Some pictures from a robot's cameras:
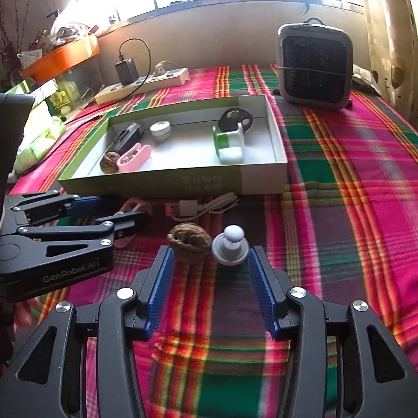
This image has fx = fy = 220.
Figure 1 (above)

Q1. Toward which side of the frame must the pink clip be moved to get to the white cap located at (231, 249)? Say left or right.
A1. right

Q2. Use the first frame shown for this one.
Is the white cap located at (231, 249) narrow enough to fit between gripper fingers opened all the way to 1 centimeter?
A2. no

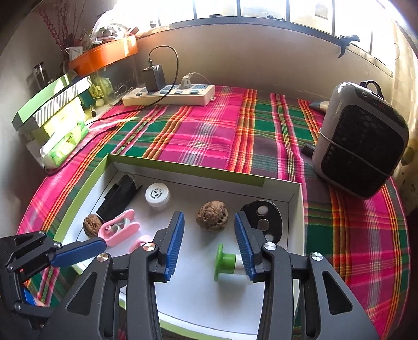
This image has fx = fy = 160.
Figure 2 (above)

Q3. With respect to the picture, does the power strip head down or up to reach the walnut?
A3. down

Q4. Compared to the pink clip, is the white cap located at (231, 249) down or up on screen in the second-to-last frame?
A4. down

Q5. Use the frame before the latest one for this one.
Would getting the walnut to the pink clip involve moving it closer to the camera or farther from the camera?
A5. farther

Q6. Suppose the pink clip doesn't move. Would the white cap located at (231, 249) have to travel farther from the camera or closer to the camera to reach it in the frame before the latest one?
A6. farther

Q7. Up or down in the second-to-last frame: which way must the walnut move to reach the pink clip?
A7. up

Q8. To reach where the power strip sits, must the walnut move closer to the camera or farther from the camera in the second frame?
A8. farther

